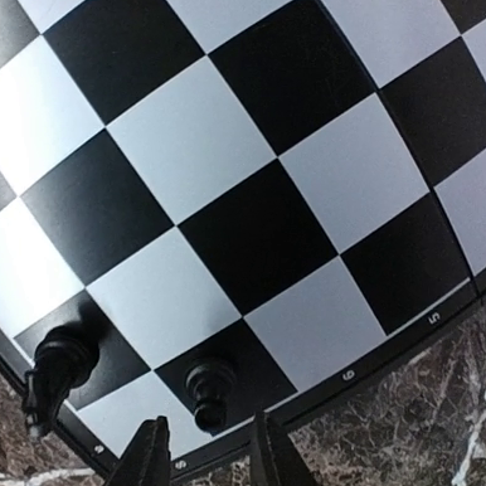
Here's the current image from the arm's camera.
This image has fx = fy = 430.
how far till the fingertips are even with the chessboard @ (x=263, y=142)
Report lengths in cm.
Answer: 4.3cm
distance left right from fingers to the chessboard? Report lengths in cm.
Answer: 1.3cm to the right
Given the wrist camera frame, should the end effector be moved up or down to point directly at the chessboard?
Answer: up
